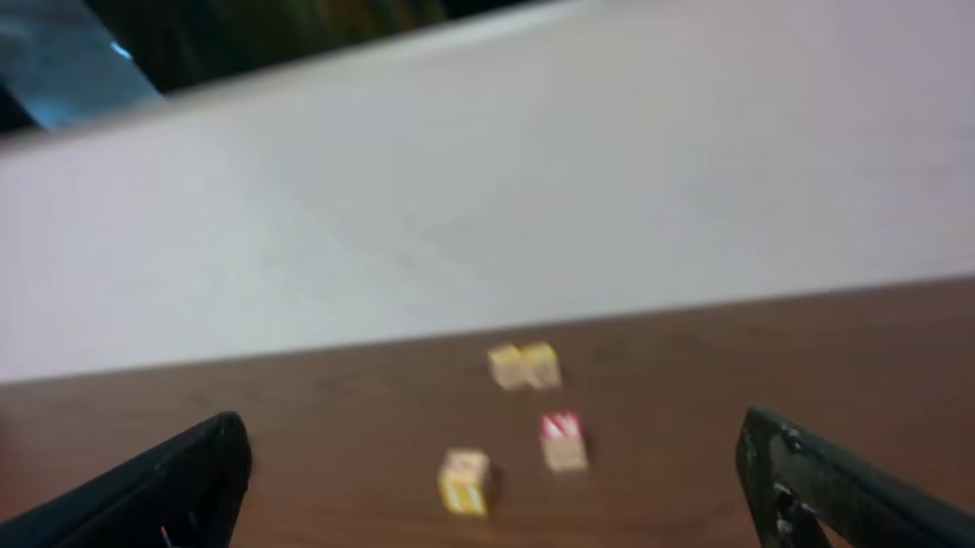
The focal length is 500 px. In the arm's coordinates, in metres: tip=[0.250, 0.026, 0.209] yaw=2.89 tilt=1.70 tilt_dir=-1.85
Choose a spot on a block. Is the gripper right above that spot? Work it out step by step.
Block: pixel (465, 471)
Going straight down, the gripper lands: below the image
Gap right in the image ~ -0.057 m
Gap up in the image ~ 0.228 m
Image right, in the arm's axes = (cos(yaw), sin(yaw)) = (cos(2.89), sin(2.89)) = (-0.969, 0.249)
Image up, in the arm's axes = (-sin(yaw), cos(yaw)) = (-0.249, -0.969)
Move = gap right * image right + gap up * image up = -0.057 * (-0.969, 0.249) + 0.228 * (-0.249, -0.969) = (-0.002, -0.235) m
Target = tip + move = (0.250, 0.026) + (-0.002, -0.235) = (0.248, -0.209) m
Length of the move = sqrt((-0.002)**2 + (-0.235)**2) = 0.235 m
Lined up (within 0.02 m)? 0.235 >= 0.02, so no
